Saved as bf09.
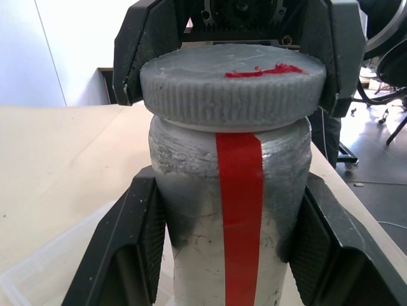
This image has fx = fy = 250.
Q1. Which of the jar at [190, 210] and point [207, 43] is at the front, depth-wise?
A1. jar at [190, 210]

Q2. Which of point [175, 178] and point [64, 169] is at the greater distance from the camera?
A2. point [64, 169]

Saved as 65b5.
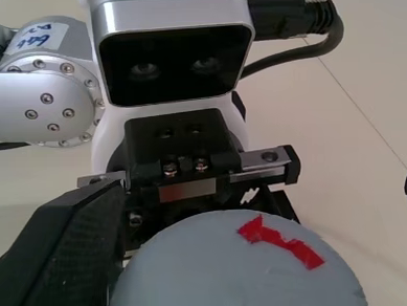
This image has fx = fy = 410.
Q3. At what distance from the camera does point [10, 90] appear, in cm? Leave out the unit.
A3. 19.0

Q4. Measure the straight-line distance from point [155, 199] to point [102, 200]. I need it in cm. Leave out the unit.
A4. 4.4

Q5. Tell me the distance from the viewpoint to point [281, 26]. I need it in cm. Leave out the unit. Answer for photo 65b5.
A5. 13.5

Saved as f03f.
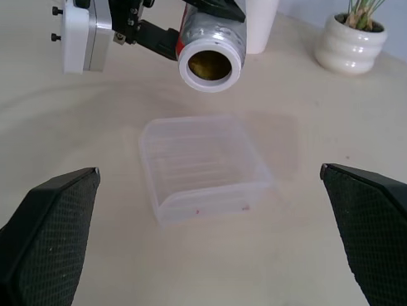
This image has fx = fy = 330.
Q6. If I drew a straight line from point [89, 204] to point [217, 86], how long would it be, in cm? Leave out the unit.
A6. 17.0

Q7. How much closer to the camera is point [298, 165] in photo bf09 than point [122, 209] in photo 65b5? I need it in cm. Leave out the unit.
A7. 3.9

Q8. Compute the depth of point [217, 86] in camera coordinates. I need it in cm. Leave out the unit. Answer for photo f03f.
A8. 24.6

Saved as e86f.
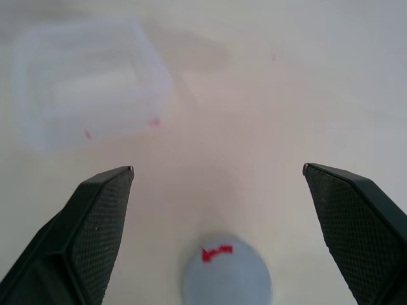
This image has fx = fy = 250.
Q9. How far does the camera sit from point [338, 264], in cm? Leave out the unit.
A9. 7.8

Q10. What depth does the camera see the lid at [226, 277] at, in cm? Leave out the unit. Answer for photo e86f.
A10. 13.8

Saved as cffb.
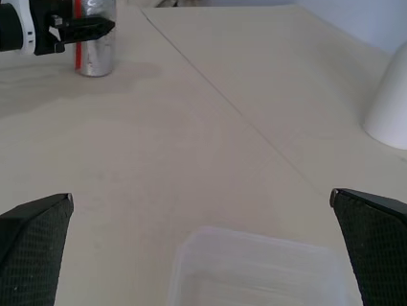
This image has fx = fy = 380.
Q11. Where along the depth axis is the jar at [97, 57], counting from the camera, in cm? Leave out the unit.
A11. 46.5

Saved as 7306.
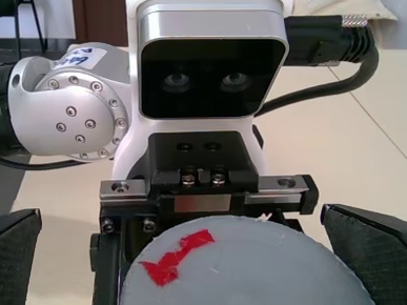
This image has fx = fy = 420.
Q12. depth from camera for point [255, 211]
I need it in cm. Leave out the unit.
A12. 14.4

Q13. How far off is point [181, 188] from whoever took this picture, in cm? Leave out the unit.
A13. 13.0

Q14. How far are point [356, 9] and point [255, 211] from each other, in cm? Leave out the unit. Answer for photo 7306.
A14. 104.7

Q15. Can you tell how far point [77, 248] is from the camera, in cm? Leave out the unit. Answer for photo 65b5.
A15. 7.5

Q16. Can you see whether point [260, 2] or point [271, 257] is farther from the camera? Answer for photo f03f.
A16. point [260, 2]

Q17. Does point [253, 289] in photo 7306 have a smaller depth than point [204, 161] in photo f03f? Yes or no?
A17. yes

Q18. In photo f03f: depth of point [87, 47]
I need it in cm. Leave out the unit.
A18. 22.0

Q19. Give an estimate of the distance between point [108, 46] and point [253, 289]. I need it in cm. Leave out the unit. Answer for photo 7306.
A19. 18.0

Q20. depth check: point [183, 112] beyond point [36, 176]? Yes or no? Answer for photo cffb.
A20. yes

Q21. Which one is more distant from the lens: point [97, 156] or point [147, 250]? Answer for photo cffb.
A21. point [97, 156]

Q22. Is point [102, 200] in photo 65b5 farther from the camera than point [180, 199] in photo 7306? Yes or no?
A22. no

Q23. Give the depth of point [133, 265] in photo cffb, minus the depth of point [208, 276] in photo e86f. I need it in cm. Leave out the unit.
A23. 12.5

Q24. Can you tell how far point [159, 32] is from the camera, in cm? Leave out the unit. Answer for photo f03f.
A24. 28.1

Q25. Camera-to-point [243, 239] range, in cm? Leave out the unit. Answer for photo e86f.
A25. 15.0

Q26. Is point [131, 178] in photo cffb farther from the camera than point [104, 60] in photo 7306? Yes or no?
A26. yes

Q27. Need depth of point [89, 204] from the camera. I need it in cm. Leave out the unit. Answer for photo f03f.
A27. 9.5

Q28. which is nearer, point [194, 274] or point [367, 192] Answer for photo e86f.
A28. point [367, 192]

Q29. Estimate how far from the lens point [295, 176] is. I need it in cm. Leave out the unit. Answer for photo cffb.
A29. 37.7

